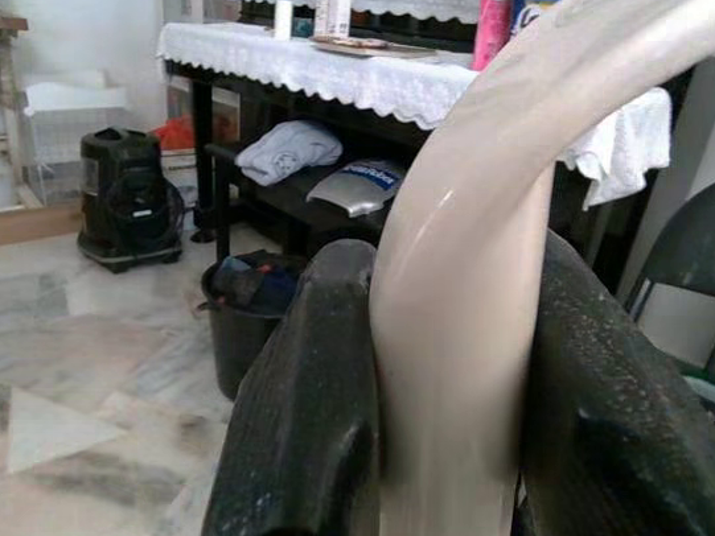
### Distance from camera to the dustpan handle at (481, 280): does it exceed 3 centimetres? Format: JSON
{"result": true}

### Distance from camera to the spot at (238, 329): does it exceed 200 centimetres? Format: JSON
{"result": false}

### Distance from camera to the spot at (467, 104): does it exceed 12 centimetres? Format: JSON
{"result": false}

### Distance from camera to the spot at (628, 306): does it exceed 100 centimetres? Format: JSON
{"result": false}

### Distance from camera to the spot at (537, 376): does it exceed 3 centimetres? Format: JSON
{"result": true}

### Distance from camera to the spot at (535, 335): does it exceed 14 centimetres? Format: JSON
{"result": false}

